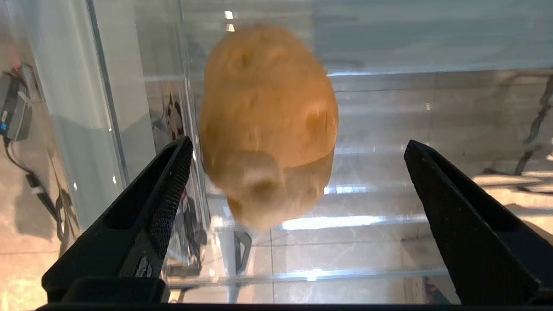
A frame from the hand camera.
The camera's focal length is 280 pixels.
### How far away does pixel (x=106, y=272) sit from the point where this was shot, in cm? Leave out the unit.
6.2

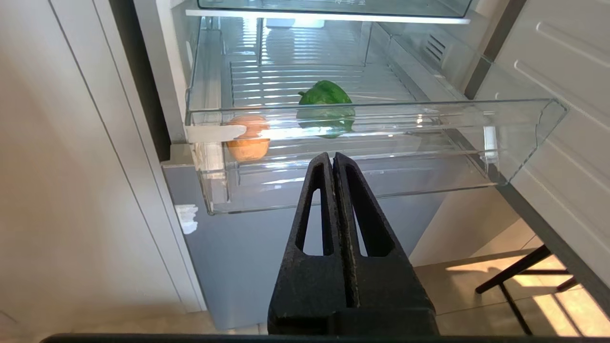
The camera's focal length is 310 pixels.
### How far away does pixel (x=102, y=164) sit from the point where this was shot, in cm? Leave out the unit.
59.8

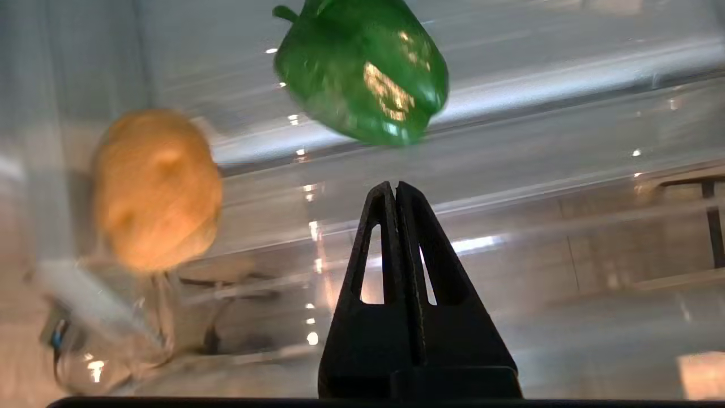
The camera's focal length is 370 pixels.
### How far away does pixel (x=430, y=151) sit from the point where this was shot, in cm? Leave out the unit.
28.4

